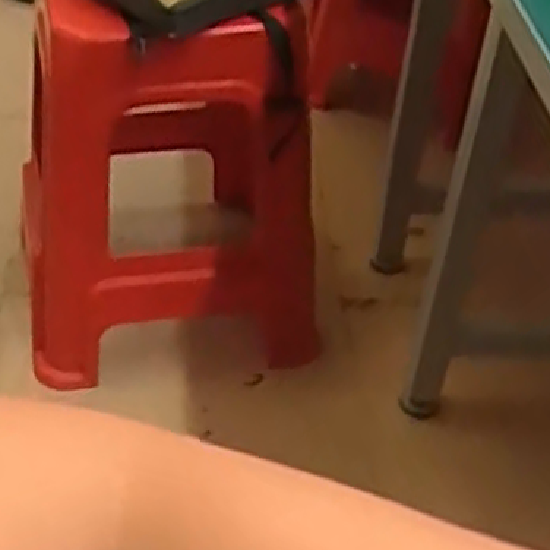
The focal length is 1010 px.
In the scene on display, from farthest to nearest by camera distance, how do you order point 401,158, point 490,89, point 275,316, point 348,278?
point 348,278 → point 401,158 → point 275,316 → point 490,89

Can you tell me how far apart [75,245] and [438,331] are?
1.709 feet

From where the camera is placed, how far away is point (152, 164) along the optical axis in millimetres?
1960

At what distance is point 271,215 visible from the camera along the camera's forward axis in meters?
1.381

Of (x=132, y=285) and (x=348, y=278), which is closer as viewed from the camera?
(x=132, y=285)

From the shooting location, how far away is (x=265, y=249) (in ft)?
4.536

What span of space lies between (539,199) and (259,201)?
0.360 m

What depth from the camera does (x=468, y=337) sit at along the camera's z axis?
4.797 ft

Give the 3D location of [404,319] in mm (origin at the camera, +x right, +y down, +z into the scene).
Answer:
(203, 71, 1622)

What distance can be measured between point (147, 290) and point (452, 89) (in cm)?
50.2

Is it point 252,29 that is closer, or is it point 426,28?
point 252,29

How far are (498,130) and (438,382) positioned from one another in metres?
0.448

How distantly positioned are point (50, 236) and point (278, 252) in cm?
33.2

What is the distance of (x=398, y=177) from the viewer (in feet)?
5.304

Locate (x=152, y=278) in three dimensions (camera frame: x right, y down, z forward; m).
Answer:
(-0.172, 0.005, 1.427)

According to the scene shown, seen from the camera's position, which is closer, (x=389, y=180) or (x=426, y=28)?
(x=426, y=28)

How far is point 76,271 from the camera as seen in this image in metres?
1.409

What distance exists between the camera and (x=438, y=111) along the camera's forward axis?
4.808ft

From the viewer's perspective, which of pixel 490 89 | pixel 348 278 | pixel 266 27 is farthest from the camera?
pixel 348 278

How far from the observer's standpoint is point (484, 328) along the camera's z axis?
57.18 inches

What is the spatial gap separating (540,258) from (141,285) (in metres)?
0.540

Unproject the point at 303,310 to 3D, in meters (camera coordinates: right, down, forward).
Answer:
(0.040, 0.051, 1.448)

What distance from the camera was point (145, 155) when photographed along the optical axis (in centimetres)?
192.2
